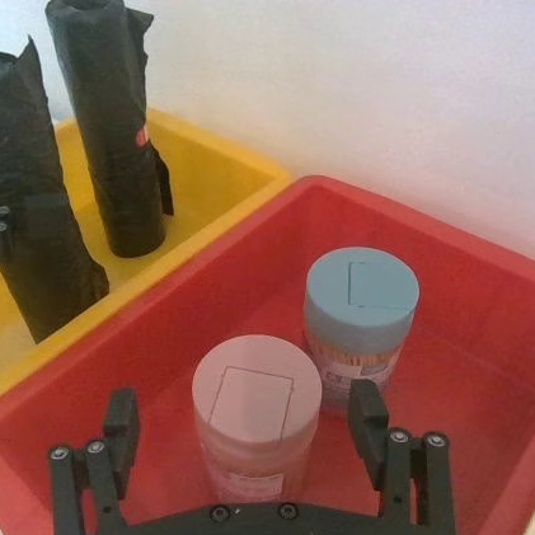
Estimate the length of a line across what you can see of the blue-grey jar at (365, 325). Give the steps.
Actual size ≈ 4.6 cm
Edges: (304, 325), (411, 325)
Size in the image = 411 - 304 = 107 px
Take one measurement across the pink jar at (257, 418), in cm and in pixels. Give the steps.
Actual size ≈ 4.5 cm
Edges: (195, 418), (318, 418)
Size in the image = 318 - 195 = 123 px
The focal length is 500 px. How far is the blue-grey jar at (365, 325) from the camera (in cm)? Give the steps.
Depth = focal length · actual size / size in the image = 500 · 4.6 / 107 = 21.5 cm
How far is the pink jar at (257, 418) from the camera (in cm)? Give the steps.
Depth = focal length · actual size / size in the image = 500 · 4.5 / 123 = 18.3 cm
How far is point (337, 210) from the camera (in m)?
0.30
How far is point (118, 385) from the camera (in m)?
0.25
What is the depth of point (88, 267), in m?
0.28
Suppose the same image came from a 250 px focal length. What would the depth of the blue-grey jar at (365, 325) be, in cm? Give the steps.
Depth = focal length · actual size / size in the image = 250 · 4.6 / 107 = 10.7 cm
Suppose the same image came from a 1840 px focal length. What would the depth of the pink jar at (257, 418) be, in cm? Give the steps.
Depth = focal length · actual size / size in the image = 1840 · 4.5 / 123 = 67.3 cm
